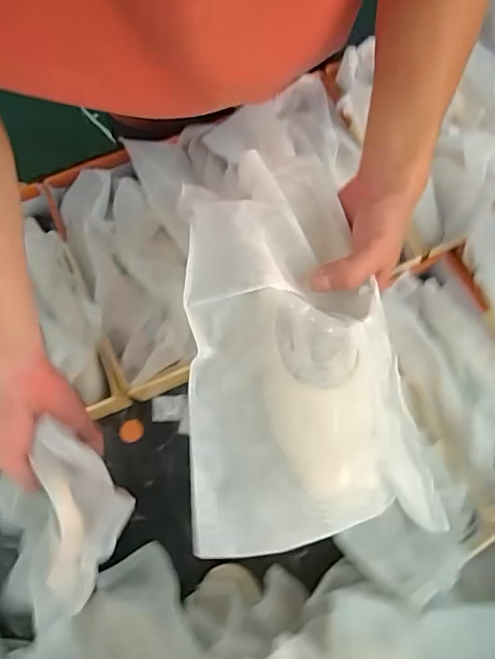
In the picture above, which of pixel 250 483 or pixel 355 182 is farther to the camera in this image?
pixel 355 182

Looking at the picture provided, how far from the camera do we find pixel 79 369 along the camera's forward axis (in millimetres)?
565

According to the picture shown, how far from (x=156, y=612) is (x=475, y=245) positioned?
521 millimetres

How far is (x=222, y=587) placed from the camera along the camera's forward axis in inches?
22.82

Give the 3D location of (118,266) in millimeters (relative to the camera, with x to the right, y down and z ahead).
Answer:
(-147, -72, 581)

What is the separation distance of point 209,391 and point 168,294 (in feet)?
0.767

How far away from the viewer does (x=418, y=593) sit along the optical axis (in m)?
0.470

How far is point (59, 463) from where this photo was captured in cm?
40.5

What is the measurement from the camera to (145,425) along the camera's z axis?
635 millimetres

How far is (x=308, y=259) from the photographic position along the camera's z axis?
394 millimetres

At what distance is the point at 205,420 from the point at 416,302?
337 mm

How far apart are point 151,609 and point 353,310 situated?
1.177 ft

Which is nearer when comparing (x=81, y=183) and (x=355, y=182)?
(x=355, y=182)

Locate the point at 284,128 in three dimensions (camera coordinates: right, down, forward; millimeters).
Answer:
(45, -245, 623)

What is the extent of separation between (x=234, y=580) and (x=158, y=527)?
105mm

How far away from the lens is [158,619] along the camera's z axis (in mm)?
497

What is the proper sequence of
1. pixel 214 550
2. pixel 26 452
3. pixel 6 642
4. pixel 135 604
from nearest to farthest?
pixel 214 550 < pixel 26 452 < pixel 135 604 < pixel 6 642

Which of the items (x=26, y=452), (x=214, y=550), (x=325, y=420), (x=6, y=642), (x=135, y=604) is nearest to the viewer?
(x=214, y=550)

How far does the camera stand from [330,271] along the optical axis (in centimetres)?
37.2

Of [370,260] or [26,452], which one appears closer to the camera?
[370,260]

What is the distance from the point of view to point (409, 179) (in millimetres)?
392

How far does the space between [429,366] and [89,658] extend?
0.451m

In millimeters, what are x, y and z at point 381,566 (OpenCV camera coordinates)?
(136, 241, 519)
